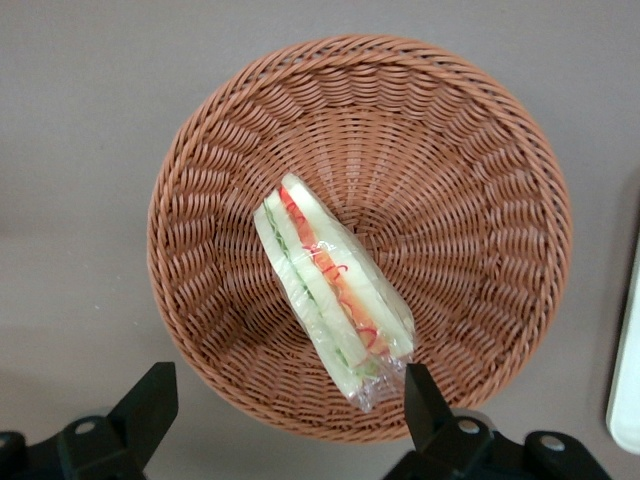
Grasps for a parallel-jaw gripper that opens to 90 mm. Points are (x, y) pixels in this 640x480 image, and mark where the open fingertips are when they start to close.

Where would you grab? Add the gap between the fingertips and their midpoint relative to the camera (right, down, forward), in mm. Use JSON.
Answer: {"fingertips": [[294, 337], [391, 272]], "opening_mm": 71, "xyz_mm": [11, 36, 231]}

